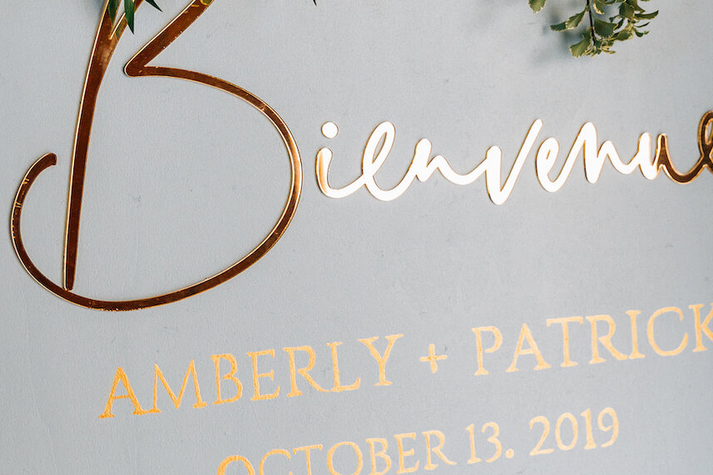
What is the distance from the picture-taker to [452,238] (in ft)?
3.05

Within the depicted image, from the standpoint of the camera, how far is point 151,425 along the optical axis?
0.88 metres

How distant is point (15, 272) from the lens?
842 millimetres

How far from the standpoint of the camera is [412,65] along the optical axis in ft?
2.96

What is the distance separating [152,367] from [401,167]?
24 cm

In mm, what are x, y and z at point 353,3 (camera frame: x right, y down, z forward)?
(-3, -178, 881)

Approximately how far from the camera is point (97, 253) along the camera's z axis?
0.86 metres

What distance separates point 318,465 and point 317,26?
34 centimetres

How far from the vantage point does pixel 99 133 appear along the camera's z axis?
0.85 metres

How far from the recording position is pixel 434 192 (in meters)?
0.92

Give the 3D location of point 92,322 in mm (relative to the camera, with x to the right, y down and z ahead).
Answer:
(-196, 62, 864)

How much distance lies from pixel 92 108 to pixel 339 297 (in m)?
0.24

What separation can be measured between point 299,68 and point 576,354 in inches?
13.0

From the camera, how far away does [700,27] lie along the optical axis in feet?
3.19

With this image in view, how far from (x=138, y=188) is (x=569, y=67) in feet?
1.17

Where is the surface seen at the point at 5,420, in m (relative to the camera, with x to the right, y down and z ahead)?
(-0.26, 0.13, 0.86)

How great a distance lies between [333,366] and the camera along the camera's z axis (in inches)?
36.0

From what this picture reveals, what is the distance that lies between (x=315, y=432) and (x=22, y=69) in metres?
0.35
